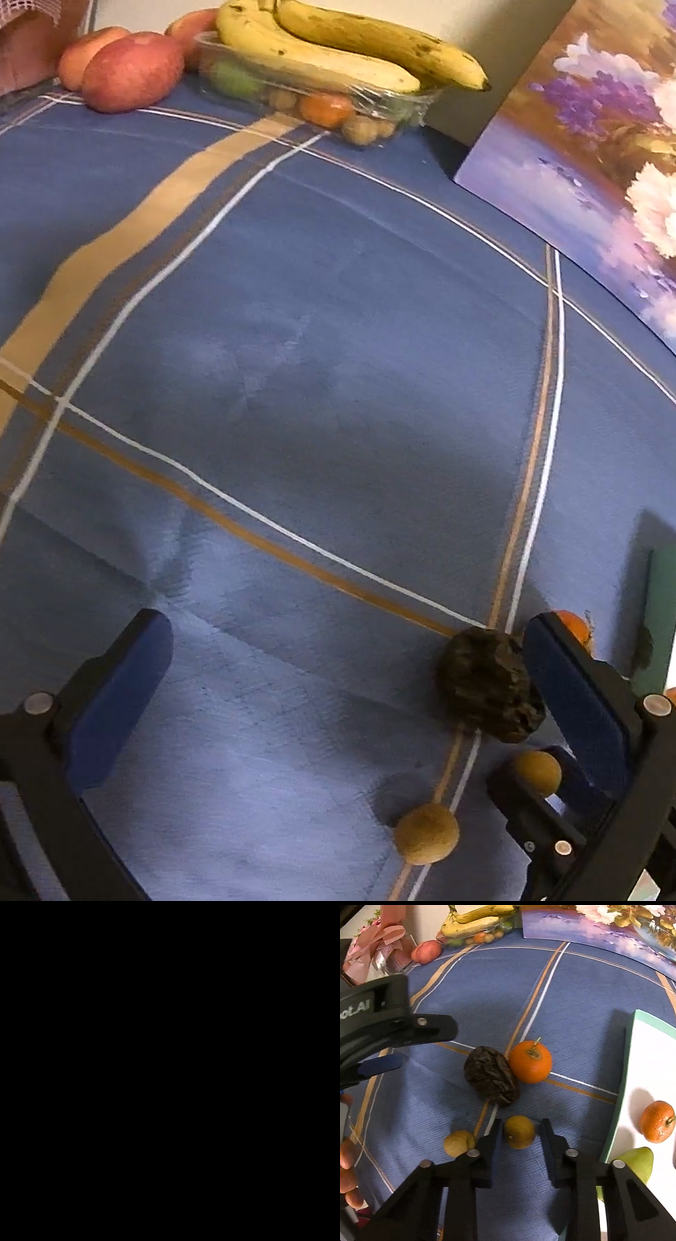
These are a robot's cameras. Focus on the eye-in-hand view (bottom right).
To pick up the orange located at (530, 1063), how wide is it across?
Somewhere near 3.3 centimeters.
How far does the small tan round fruit located at (520, 1132) lie from the point of view of this shot?
Somewhere near 10.9 centimeters.
